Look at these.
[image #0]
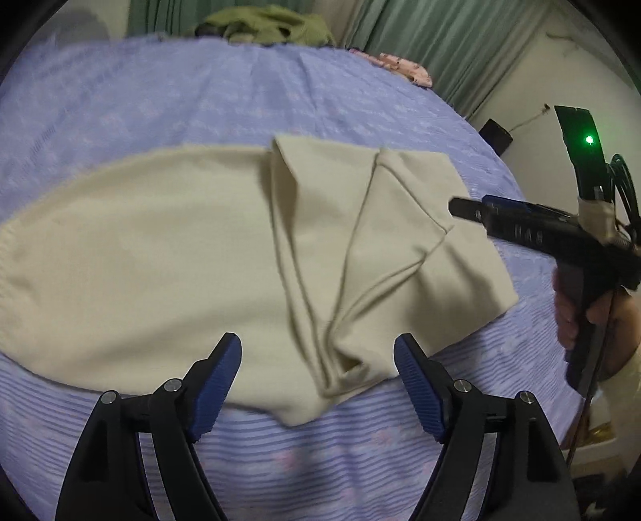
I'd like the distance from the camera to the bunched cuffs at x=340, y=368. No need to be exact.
Roughly 17 centimetres.
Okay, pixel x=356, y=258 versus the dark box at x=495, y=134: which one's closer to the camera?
Pixel x=356, y=258.
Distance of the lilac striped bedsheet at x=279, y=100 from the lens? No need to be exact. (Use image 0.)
Roughly 32 centimetres.
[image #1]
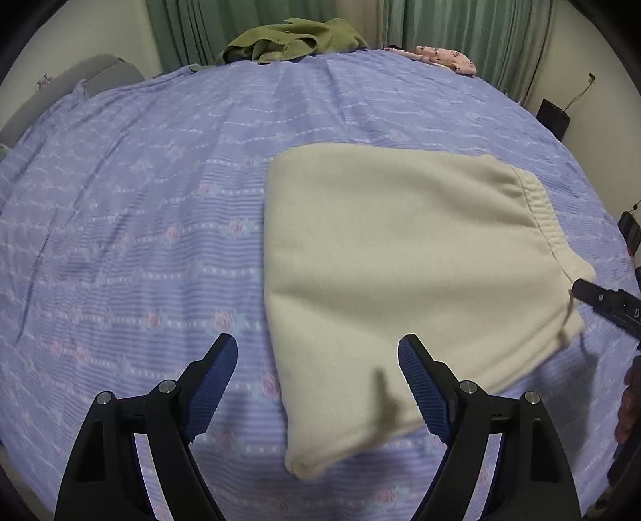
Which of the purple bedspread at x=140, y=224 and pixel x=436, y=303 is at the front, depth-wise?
Pixel x=436, y=303.
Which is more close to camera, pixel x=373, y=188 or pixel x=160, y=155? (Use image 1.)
Pixel x=373, y=188.
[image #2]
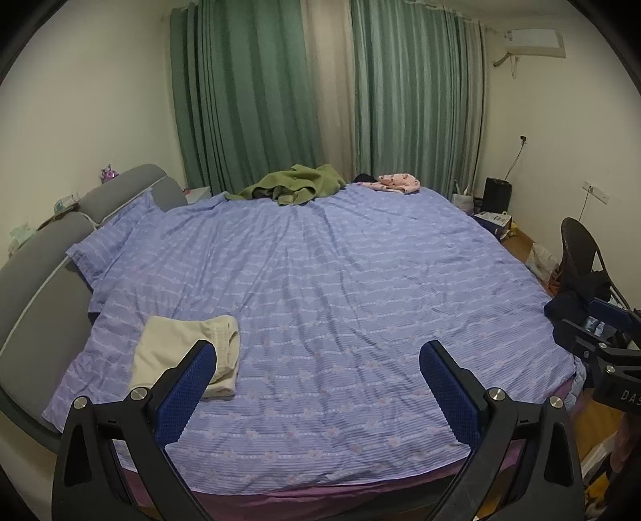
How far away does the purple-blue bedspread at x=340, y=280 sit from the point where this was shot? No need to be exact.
Roughly 79 centimetres.
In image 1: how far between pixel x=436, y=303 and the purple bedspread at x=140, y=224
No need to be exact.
Roughly 33 centimetres.
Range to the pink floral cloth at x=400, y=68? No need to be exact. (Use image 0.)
Roughly 85 centimetres.
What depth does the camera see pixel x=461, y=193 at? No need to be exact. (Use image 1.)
Roughly 18 centimetres.
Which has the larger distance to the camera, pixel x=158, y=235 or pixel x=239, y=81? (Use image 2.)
Pixel x=239, y=81.
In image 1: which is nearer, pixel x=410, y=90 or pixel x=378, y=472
Pixel x=378, y=472.
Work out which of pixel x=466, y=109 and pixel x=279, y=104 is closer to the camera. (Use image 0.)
Pixel x=279, y=104.
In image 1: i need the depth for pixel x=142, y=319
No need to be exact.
Roughly 20 centimetres.
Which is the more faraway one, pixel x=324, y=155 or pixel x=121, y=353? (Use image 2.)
Pixel x=324, y=155.
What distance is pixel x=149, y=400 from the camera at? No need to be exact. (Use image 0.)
Roughly 6 centimetres.
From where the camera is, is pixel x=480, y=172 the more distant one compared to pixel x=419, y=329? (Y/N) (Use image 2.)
Y.
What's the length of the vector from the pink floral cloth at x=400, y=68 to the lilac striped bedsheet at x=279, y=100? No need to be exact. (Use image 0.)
Roughly 102 centimetres.
